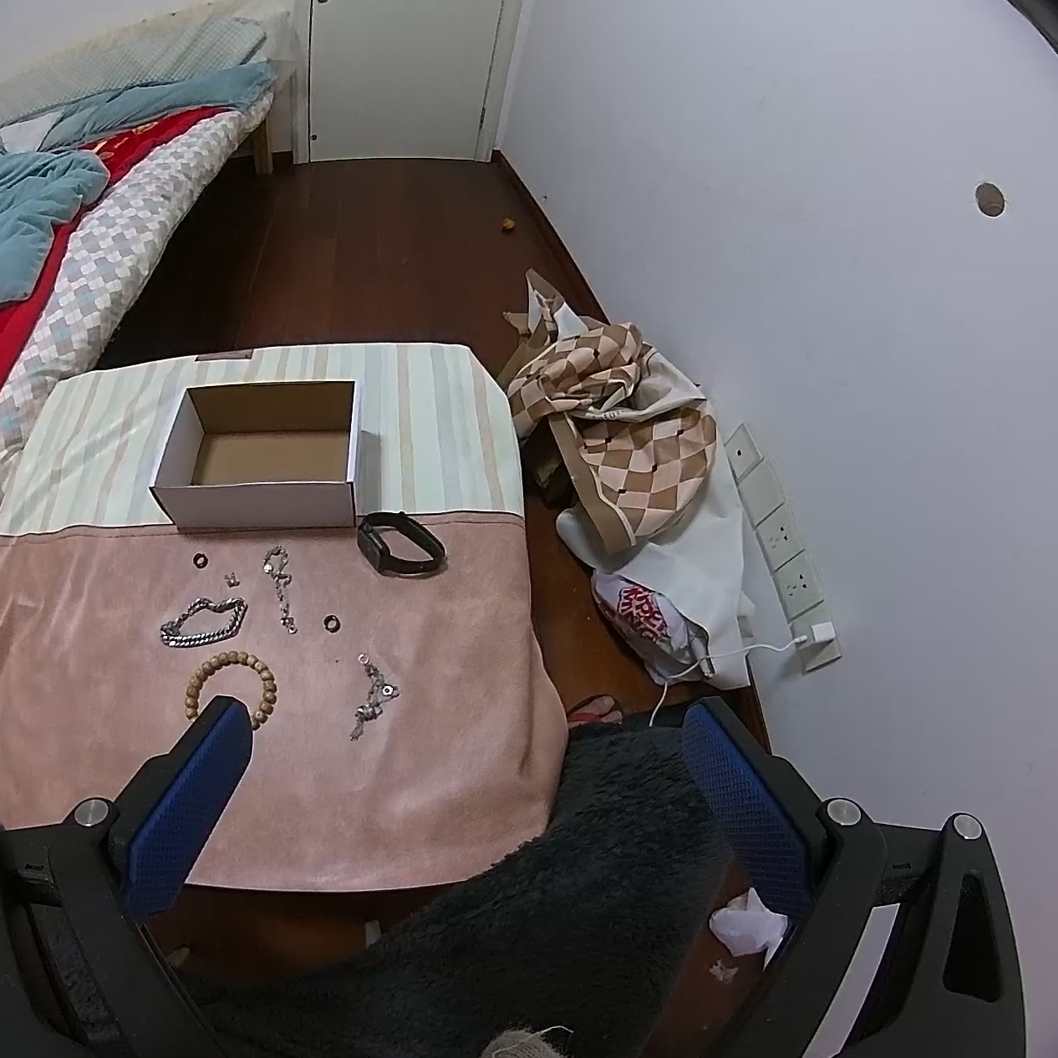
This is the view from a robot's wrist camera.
Operator: Would the black watch at (x=375, y=549) go between two walls 0.03 metres apart? Format: JSON
Robot: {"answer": false}
Operator: How far away from the viewer does the black watch at (x=375, y=549) sit? Answer in meters. Format: JSON
Robot: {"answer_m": 0.416}
